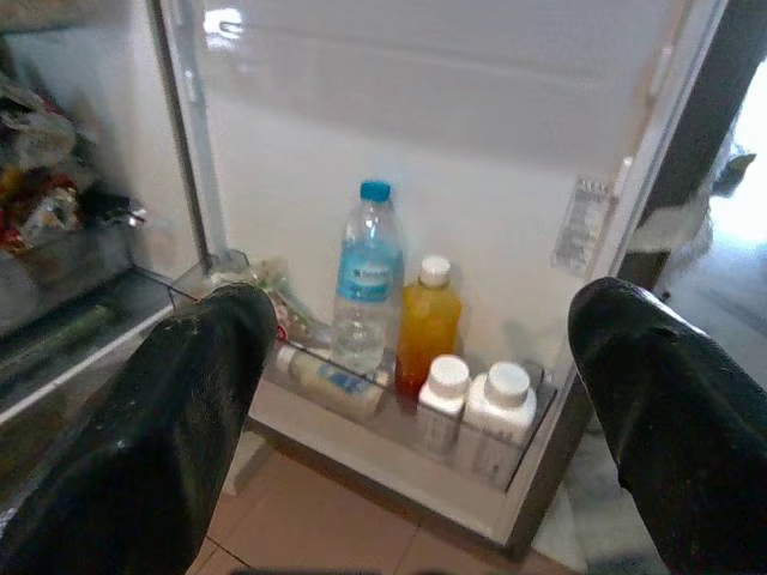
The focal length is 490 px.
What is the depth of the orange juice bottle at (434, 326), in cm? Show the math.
Physical size ~ 6.2 cm
Opposite edges: (400, 323), (460, 329)
Apparent size = sqrt((460 - 400)**2 + (329 - 323)**2) = 60 px
Distance from the camera = focal length * physical size / apparent size = 490 * 6.2 / 60 = 50.6 cm
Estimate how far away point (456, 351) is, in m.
0.578
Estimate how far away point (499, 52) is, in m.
0.395
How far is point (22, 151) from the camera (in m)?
0.640
